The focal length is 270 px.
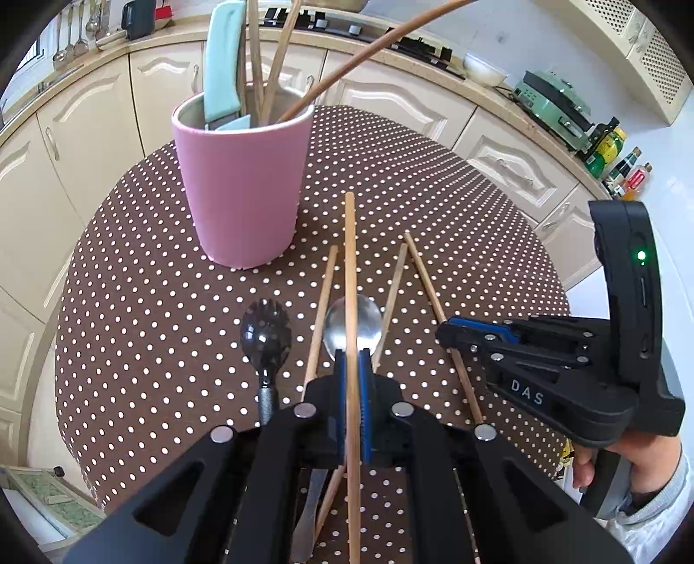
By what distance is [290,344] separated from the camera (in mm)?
166

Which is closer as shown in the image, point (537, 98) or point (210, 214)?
point (210, 214)

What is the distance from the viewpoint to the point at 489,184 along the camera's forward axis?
35.1cm

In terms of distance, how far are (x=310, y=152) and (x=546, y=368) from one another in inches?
11.50

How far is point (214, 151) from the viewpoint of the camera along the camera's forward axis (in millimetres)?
97

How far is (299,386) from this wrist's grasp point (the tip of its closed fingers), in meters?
0.047

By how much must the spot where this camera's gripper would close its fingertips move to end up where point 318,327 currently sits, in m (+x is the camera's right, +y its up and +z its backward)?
(-0.020, 0.010, -0.043)

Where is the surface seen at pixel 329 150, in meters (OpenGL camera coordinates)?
(-0.023, 0.162, -0.278)

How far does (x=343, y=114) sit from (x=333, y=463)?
0.418 metres

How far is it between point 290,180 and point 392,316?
0.119 meters

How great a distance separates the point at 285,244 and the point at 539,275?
12.03 inches

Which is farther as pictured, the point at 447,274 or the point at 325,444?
the point at 447,274

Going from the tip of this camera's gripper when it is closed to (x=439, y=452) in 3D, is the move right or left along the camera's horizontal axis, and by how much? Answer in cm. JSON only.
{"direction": "right", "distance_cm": 2.5}

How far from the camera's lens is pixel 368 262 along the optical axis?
0.215m

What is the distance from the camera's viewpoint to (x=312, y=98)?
0.378 ft

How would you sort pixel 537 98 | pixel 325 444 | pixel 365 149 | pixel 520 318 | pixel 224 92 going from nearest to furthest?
pixel 325 444
pixel 224 92
pixel 520 318
pixel 365 149
pixel 537 98

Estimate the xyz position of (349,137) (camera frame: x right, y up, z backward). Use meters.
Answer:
(0.000, 0.199, -0.306)

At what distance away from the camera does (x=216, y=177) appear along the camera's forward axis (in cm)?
11.0

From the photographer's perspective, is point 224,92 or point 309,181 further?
point 309,181

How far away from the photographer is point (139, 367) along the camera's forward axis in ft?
0.423

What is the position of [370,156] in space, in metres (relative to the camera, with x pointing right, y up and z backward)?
(0.026, 0.162, -0.293)

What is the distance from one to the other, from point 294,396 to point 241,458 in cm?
9.0

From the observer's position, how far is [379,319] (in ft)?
0.533

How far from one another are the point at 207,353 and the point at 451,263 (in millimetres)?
218

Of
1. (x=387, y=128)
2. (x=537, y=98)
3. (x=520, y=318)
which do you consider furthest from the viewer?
(x=537, y=98)

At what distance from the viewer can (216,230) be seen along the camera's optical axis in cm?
14.5

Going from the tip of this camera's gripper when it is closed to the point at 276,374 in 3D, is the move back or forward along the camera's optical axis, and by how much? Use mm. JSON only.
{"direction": "forward", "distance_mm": 24}
